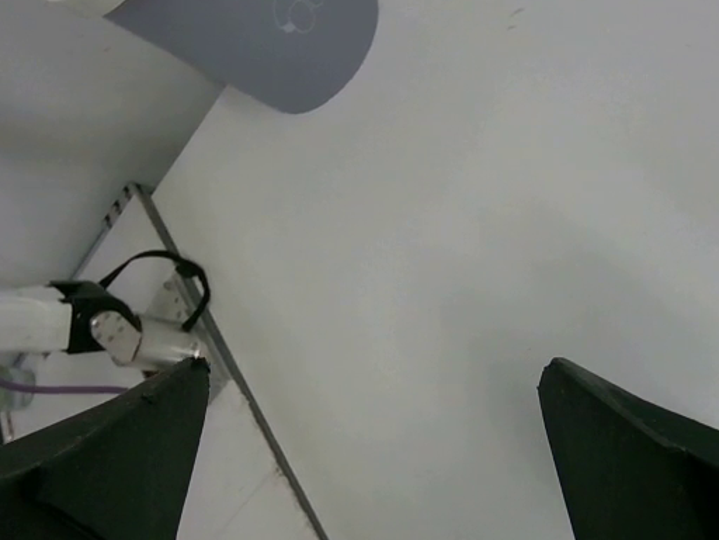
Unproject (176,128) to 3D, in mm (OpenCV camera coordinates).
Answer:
(-295, -227, 909)

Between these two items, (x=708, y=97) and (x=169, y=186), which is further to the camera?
(x=169, y=186)

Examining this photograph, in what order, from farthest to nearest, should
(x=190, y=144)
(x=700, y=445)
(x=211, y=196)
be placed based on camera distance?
(x=190, y=144) > (x=211, y=196) > (x=700, y=445)

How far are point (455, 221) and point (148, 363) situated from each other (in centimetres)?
39.3

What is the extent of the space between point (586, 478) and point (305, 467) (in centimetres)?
47.1

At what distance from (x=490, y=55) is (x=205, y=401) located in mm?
488

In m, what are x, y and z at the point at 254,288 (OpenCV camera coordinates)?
(-0.123, 0.023, 0.660)

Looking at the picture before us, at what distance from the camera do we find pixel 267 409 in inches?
23.57

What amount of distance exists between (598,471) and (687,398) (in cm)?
31.3

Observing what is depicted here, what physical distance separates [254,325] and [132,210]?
35.7cm

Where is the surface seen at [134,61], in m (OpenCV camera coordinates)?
(-0.325, -0.301, 0.817)

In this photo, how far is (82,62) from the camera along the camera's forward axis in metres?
0.784

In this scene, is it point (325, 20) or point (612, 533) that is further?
point (325, 20)

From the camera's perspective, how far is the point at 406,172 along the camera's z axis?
564mm

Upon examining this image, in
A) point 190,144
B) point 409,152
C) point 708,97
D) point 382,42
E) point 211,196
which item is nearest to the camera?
point 708,97

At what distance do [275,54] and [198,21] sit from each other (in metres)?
0.084

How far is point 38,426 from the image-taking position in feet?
2.906

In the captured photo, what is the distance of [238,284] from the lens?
2.230 feet

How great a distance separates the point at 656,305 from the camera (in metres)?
0.388

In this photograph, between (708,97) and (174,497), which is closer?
(174,497)

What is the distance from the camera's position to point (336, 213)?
609 millimetres

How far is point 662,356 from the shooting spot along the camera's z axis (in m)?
0.378

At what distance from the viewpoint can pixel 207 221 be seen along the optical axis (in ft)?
2.470
